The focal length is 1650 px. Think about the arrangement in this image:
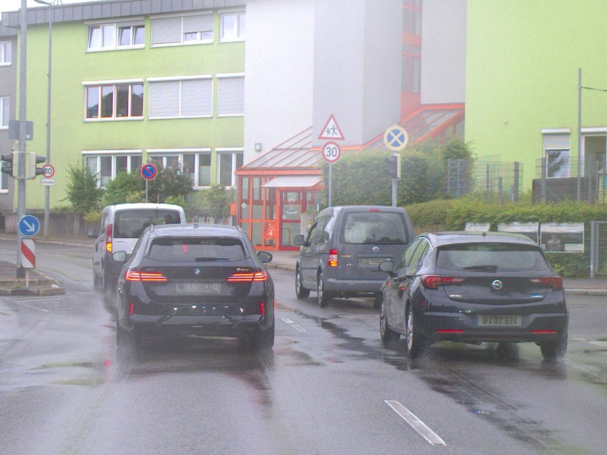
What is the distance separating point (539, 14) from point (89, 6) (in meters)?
26.8

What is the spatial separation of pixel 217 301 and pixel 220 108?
54457 mm

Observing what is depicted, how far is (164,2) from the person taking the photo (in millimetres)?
73991

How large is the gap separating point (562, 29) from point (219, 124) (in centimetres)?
2026

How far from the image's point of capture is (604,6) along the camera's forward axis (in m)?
56.0

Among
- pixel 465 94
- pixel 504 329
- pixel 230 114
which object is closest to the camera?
pixel 504 329

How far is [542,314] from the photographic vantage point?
58.3 ft

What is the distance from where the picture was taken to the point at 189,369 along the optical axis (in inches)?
728

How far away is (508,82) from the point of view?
5811cm

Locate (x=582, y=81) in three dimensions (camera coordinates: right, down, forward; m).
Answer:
(9.52, -4.92, 56.41)

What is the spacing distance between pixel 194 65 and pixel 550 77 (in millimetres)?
21227

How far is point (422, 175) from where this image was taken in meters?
47.9

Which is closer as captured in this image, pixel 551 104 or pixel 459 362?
pixel 459 362

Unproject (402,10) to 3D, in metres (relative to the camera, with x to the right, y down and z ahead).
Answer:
(3.65, -7.92, 60.68)

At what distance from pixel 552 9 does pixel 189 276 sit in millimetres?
40656

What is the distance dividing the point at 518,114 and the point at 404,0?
6.52m

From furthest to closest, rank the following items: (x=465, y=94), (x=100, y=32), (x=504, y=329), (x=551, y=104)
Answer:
1. (x=100, y=32)
2. (x=465, y=94)
3. (x=551, y=104)
4. (x=504, y=329)

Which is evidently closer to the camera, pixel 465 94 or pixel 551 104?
pixel 551 104

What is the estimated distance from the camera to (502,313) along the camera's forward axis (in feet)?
58.2

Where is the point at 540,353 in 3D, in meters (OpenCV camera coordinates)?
(2.55, 1.34, 17.74)

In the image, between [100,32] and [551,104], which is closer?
[551,104]

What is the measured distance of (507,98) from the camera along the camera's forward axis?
58.1 meters

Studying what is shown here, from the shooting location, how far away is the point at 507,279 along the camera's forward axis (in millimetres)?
17771
